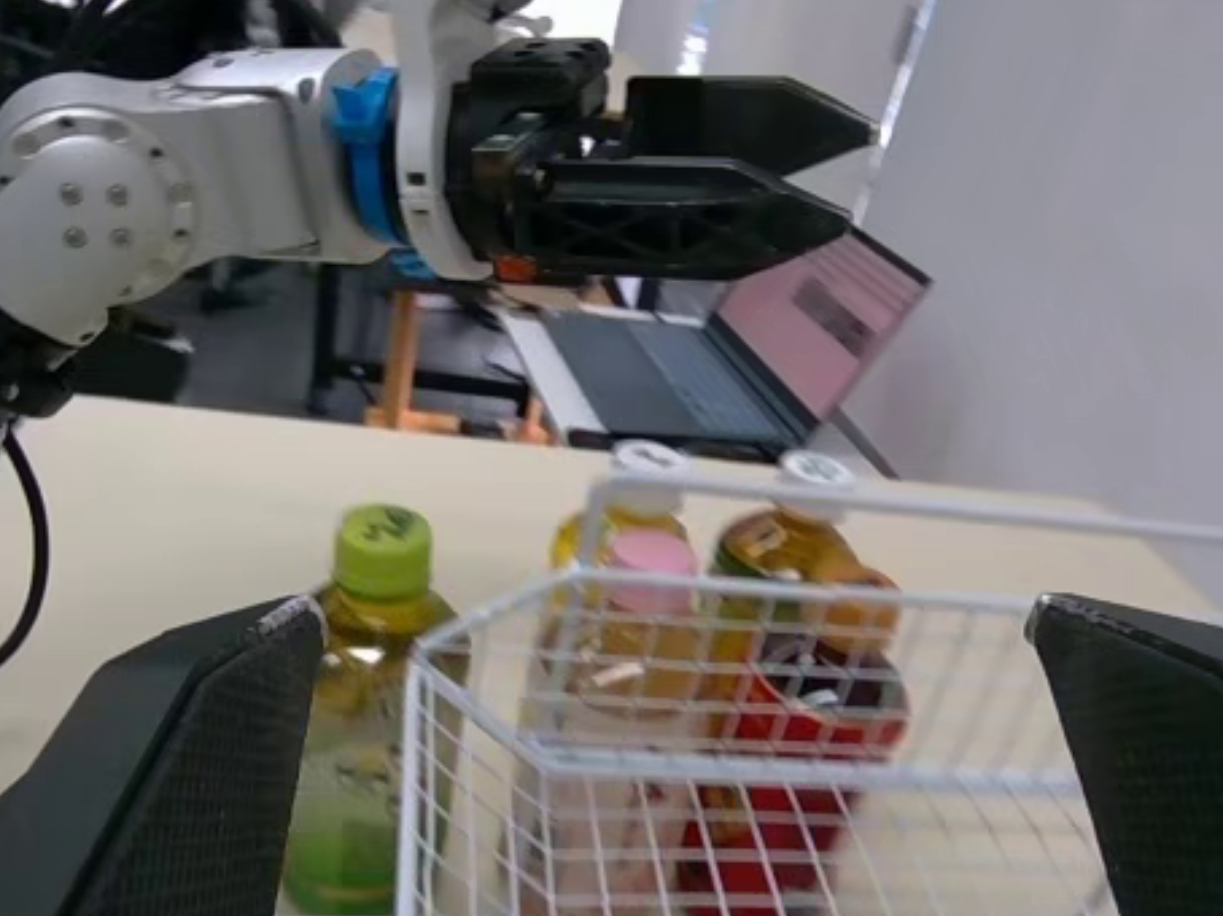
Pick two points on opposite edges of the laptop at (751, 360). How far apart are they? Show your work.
Real span ~ 33.3 cm
Edges: (590, 406), (904, 318)
Span in pixels = sqrt((904 - 590)**2 + (406 - 318)**2) = 326 px
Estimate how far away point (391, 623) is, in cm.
32.0
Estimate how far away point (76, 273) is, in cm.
28.1
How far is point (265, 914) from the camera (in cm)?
8.4
